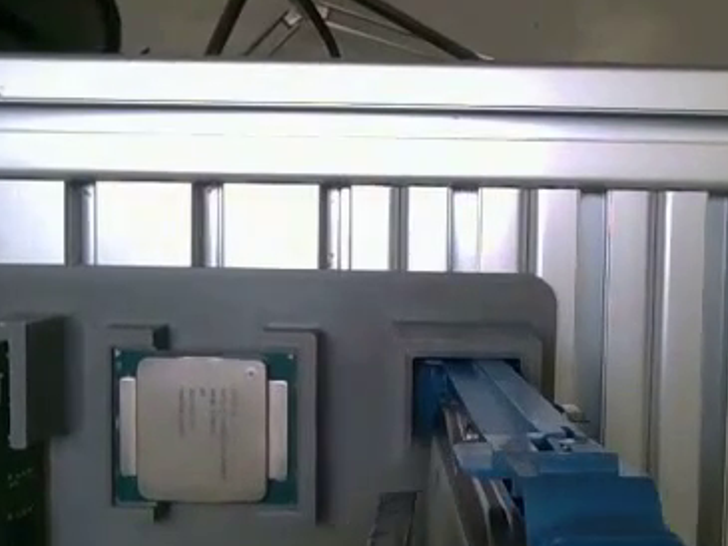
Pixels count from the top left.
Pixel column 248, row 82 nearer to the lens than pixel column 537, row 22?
yes
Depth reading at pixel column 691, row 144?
0.244 meters
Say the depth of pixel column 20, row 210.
0.259 meters
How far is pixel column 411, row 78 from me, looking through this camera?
0.252 meters
